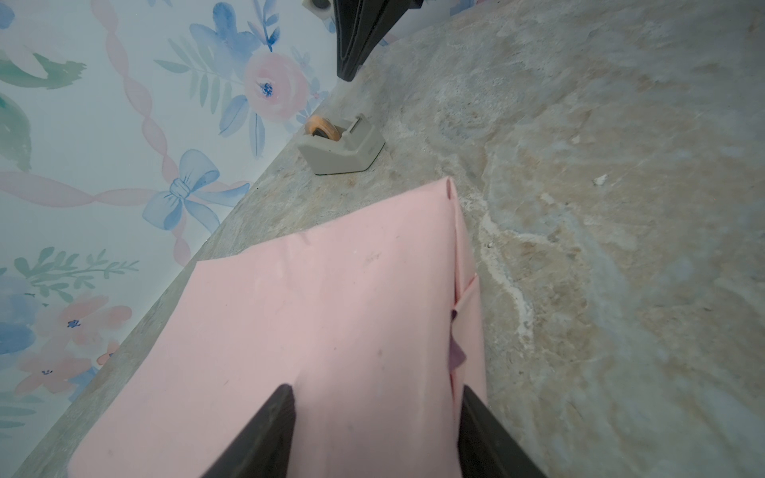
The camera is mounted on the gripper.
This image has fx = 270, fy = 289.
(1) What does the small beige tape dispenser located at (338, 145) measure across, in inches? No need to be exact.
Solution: 3 in
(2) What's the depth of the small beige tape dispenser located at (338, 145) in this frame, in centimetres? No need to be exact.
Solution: 33 cm
